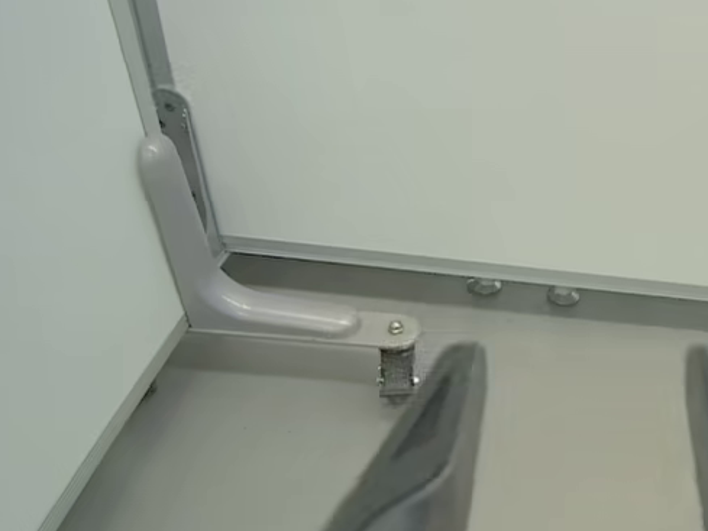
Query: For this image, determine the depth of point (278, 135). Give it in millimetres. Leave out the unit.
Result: 813
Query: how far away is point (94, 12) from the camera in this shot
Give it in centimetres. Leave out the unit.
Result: 62.2
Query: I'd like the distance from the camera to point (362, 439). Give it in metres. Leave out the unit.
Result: 0.730
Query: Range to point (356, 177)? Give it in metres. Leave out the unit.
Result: 0.811
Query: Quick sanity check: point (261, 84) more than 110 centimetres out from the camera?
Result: No.
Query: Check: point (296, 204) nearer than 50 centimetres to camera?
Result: No.
